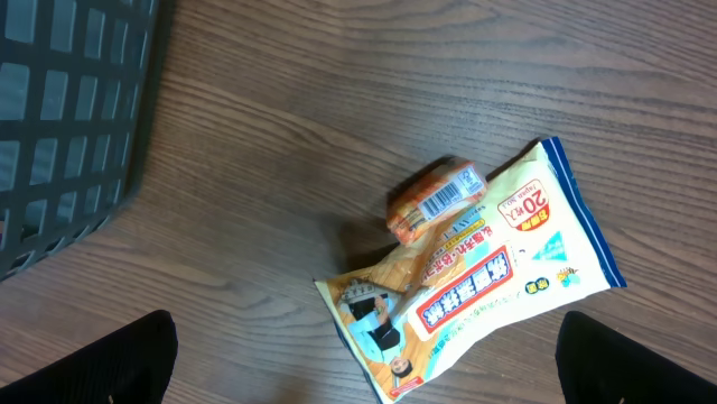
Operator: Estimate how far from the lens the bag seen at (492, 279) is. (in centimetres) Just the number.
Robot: 28.7
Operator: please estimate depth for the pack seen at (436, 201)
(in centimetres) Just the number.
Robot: 25.2
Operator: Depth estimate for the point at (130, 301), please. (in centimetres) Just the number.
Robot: 34.5
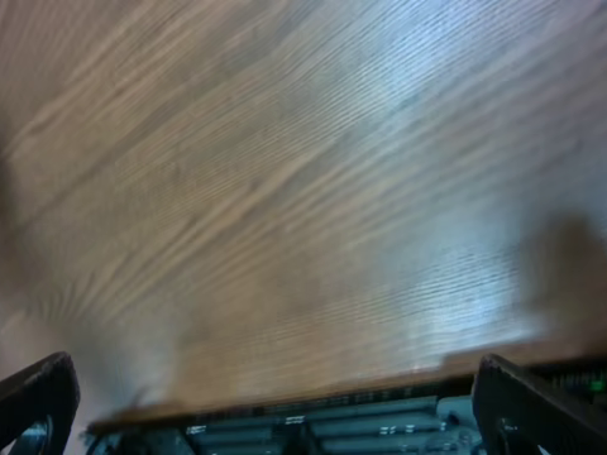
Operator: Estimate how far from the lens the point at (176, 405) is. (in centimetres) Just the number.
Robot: 47.7
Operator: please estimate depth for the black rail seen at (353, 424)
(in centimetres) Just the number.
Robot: 36.9
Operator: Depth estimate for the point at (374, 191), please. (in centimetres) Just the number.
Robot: 28.7
